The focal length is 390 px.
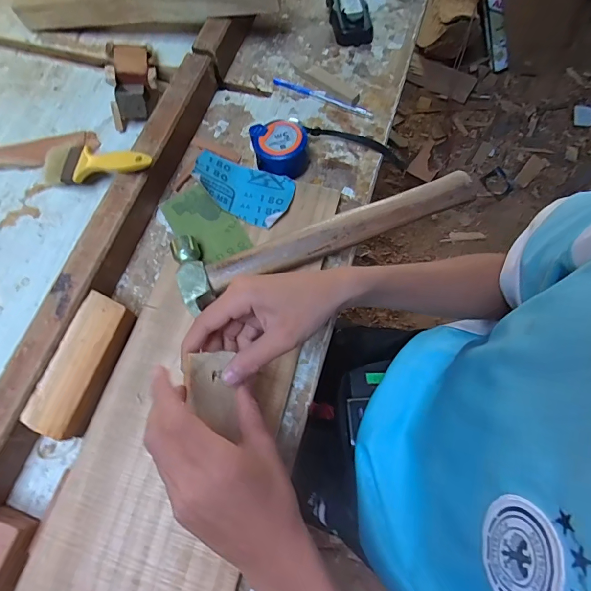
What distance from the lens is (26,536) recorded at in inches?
12.89

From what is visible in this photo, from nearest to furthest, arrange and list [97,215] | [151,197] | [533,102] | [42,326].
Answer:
[42,326]
[97,215]
[151,197]
[533,102]

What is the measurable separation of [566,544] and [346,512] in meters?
0.345

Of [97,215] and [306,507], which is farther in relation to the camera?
[306,507]

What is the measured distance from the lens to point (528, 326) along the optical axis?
0.825 feet

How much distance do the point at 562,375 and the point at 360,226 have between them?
0.713ft

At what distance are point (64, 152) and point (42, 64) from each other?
202 millimetres

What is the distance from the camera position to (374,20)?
528 mm

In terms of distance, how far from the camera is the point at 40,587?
1.054ft

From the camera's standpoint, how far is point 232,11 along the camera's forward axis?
473 mm

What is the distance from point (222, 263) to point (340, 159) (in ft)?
0.654

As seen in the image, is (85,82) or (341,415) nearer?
(341,415)

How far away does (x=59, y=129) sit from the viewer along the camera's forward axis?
493mm

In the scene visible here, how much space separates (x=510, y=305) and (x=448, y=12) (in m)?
1.422

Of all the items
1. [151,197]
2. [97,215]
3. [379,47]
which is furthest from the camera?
[379,47]

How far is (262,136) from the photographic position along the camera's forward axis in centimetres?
42.2

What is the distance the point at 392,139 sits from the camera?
1333mm

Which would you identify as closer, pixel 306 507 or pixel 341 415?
pixel 341 415

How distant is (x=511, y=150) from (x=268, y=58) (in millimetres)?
1118

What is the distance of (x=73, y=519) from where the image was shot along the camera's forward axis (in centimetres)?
33.3

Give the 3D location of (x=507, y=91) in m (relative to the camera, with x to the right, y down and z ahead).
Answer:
(0.775, -0.753, 1.394)

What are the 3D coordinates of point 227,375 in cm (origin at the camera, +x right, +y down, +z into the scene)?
(-4.8, 5.5, 27.6)

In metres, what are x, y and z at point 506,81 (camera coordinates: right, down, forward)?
(0.783, -0.797, 1.409)
